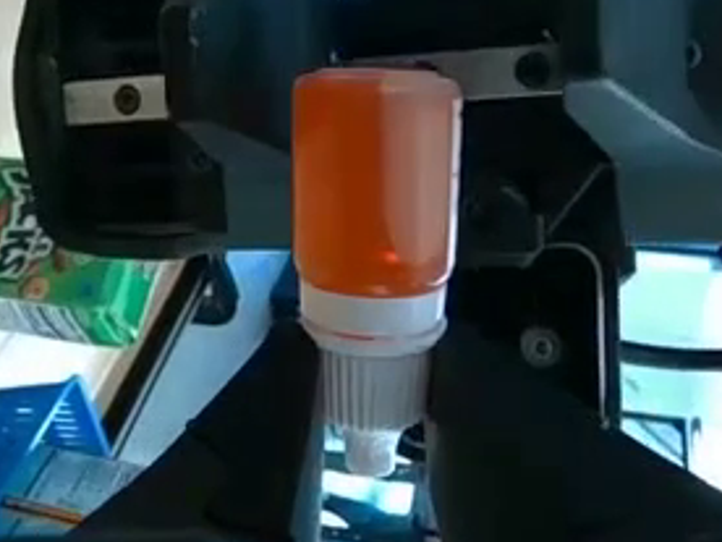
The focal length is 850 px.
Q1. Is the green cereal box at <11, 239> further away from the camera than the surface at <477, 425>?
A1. Yes

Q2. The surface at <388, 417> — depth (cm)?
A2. Approx. 10.1cm

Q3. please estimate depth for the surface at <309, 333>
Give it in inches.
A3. Approx. 3.9in

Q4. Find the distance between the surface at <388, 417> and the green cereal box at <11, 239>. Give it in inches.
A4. Approx. 12.7in

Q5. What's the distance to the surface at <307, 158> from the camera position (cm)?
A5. Approx. 9.6cm

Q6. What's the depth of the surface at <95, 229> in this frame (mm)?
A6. Approx. 177mm

